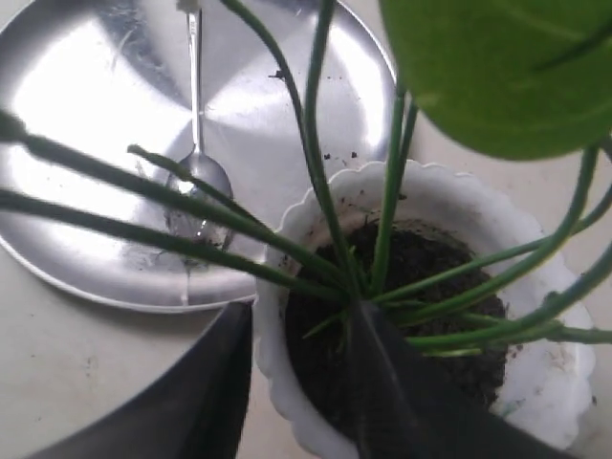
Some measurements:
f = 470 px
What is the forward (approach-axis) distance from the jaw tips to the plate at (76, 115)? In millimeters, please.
194 millimeters from the fingertips.
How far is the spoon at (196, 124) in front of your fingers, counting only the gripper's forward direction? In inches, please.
7.8 inches from the fingertips.
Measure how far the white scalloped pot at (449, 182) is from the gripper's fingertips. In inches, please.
Close to 4.2 inches.
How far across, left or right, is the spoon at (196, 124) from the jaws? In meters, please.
Looks like 0.065 meters to the left.
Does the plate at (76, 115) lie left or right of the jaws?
Hmm, left.
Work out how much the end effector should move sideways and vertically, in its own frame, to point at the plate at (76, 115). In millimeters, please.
You'd move 137 millimeters to the left and 25 millimeters up.
